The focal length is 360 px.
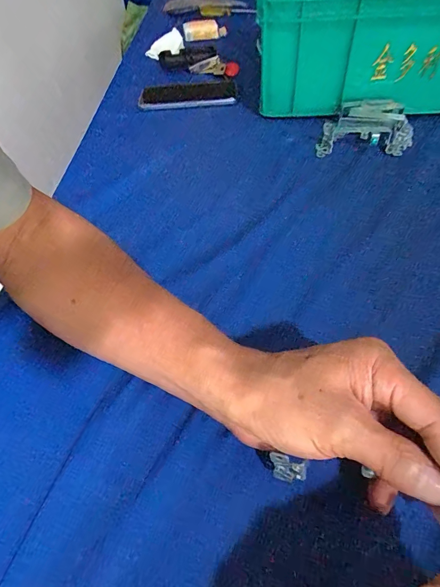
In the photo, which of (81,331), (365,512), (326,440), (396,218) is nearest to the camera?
(326,440)

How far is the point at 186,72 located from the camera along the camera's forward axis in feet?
2.348

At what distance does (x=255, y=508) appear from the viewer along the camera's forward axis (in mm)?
234

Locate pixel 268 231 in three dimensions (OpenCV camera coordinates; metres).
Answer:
(0.093, -0.118, 0.685)

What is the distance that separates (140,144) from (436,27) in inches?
21.95

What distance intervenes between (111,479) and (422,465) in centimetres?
20.5

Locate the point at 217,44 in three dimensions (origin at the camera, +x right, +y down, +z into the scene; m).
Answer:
(-0.006, -0.605, 0.872)

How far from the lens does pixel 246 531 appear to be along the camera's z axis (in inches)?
9.10

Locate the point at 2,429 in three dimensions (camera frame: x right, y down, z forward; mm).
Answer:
(-170, 106, 281)

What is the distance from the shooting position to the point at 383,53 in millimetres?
471

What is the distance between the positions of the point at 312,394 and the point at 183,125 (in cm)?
61.0

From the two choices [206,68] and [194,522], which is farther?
[206,68]

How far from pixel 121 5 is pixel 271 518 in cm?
176.7

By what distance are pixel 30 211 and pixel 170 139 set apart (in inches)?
19.42

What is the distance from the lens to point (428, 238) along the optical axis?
1.743 feet

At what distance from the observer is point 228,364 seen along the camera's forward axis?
0.689ft

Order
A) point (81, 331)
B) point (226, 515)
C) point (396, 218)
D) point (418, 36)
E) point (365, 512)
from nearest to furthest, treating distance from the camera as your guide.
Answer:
point (365, 512) < point (226, 515) < point (81, 331) < point (418, 36) < point (396, 218)

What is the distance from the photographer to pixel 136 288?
0.263 m

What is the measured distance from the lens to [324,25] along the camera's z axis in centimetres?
42.3

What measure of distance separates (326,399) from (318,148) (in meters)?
0.405

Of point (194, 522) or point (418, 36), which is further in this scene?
point (418, 36)

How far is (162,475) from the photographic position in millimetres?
257

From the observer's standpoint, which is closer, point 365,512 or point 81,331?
point 365,512
